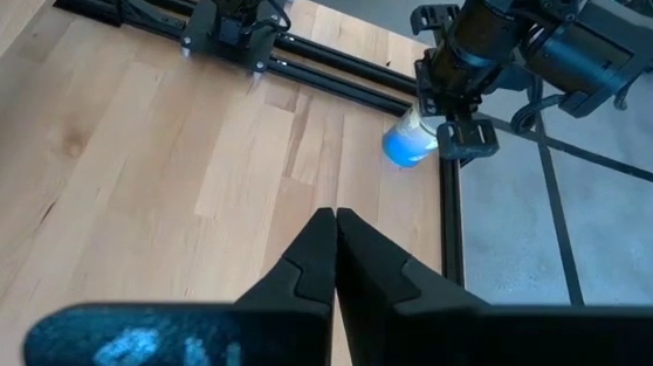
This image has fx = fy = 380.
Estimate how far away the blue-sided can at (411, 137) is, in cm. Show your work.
True span ≈ 6.1 cm
Opposite edges: (397, 124), (428, 154)
Apparent span = √((428 - 397)² + (154 - 124)²) = 43 px
Depth = focal length × true span / apparent span = 380 × 6.1 / 43 = 53.9 cm
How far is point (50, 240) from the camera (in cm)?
38.9
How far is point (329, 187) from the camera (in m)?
0.514
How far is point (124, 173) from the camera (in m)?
0.442
